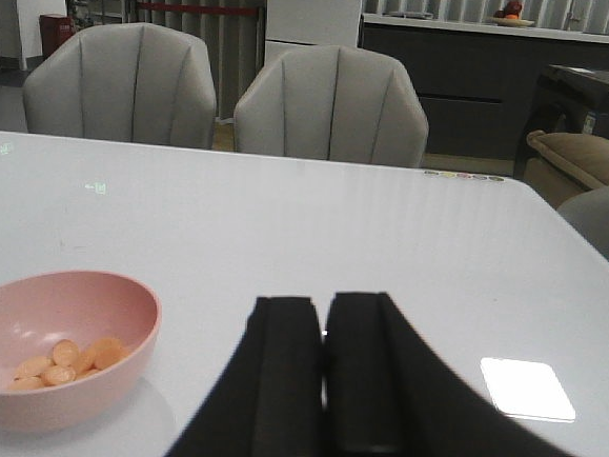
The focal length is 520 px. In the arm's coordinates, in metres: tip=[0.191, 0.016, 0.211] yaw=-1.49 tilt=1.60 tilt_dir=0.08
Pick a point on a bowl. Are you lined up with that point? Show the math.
Bowl: at (55, 348)
Going straight down, the gripper lands at: (323, 334)
Gap right in the picture ≈ -0.182 m
Gap up in the picture ≈ 0.214 m, ignoring height (the point only appears below the landing spot because of the viewpoint)
Picture right, in the arm's axes = (cos(yaw), sin(yaw)) = (cos(-1.49), sin(-1.49)) = (0.081, -0.997)
Picture up, in the arm's axes = (-sin(yaw), cos(yaw)) = (0.997, 0.081)
Move = gap right × picture right + gap up × picture up = -0.182 × (0.081, -0.997) + 0.214 × (0.997, 0.081) = (0.199, 0.199) m
Goal = tip + move = (0.191, 0.016) + (0.199, 0.199) = (0.390, 0.215) m
Distance to move = √(0.199² + 0.199²) = 0.281 m
Lined up (within 0.02 m)? 0.281 ≥ 0.02, so no
